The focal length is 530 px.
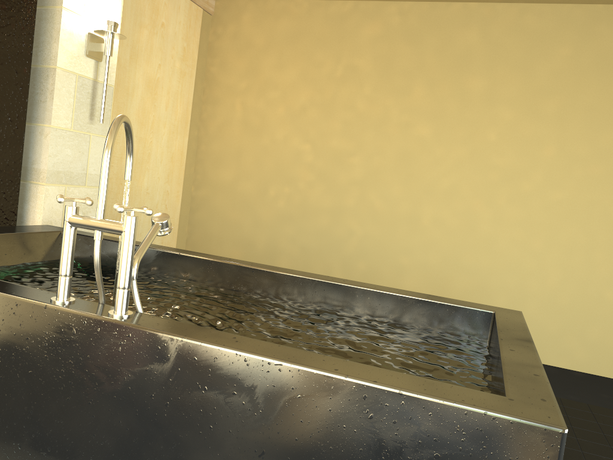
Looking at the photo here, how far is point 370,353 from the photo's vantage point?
1.55m

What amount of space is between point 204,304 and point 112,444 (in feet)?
2.39

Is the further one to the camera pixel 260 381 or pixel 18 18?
pixel 18 18

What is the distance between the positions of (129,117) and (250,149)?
1.14 meters

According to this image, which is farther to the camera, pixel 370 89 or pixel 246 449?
pixel 370 89

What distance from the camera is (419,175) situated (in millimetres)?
4244

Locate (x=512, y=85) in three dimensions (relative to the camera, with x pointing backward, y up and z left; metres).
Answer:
(-4.01, 1.03, -1.56)

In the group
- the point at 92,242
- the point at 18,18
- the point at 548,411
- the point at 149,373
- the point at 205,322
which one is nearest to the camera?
the point at 548,411

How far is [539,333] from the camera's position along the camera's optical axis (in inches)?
157

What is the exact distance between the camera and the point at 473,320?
1.85m

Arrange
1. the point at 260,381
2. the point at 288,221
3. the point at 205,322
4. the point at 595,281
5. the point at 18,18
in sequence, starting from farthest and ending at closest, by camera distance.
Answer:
the point at 288,221, the point at 595,281, the point at 18,18, the point at 205,322, the point at 260,381

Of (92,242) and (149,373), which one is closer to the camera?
(149,373)

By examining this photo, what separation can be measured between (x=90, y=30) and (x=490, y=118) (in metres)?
2.85

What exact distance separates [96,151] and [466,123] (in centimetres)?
270

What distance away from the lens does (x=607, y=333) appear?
3.85m

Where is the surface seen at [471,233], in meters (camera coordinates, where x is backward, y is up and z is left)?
(-4.13, -0.09, -1.28)

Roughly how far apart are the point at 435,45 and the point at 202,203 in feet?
7.94

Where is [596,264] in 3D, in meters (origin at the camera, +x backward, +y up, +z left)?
(-3.86, -0.31, -2.11)

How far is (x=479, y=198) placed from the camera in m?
4.11

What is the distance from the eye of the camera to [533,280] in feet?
13.1

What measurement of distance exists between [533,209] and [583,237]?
0.40 m

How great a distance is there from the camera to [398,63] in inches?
168

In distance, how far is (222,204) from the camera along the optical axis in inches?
189
